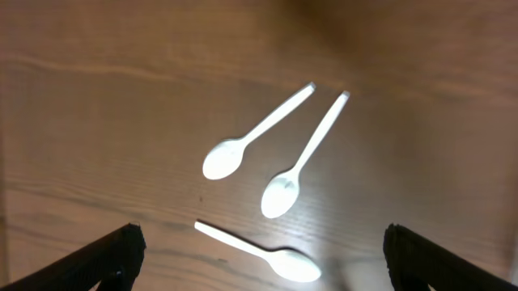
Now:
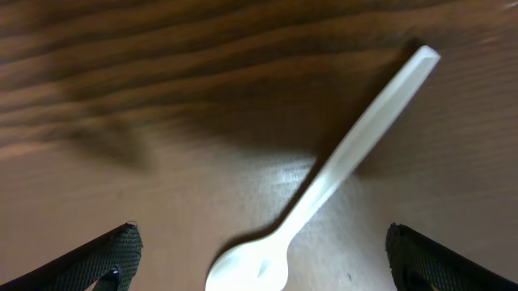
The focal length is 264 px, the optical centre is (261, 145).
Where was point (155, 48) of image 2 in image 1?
[226, 60]
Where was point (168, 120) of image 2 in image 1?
[220, 84]
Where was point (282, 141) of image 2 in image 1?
[255, 105]
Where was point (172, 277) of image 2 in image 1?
[192, 151]
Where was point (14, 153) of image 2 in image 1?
[163, 78]
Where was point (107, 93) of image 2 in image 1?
[204, 68]
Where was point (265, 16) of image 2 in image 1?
[263, 61]
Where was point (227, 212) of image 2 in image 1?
[226, 128]
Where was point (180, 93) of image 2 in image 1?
[228, 76]
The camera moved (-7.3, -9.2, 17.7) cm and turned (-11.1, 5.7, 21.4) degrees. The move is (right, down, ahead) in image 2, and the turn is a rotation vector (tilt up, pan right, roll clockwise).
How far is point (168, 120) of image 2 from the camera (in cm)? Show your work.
Same point in image 1: (220, 84)
Lens distortion: small
Corrected for the turn = (220, 84) rotated by (11.1, -5.7, -21.4) degrees = (158, 52)
Shift in y = 52 - 120 = -68 px
Pixels from centre = 52 - 145 = -93 px
Depth = (focal length * move down - pixels from centre * move ahead) / shift = (264 * (-9.2) - (-93) * 17.7) / (-68) = (-2428.8 - (-1646.1)) / (-68) = -782.7 / (-68) = 11.5 cm
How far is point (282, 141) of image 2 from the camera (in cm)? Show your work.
Same point in image 1: (255, 105)
Lens distortion: small
Corrected for the turn = (255, 105) rotated by (11.1, -5.7, -21.4) degrees = (203, 61)
Shift in y = 61 - 141 = -80 px
Pixels from centre = 61 - 145 = -84 px
Depth = (focal length * move down - pixels from centre * move ahead) / shift = (264 * (-9.2) - (-84) * 17.7) / (-80) = (-2428.8 - (-1486.8)) / (-80) = -942 / (-80) = 11.8 cm
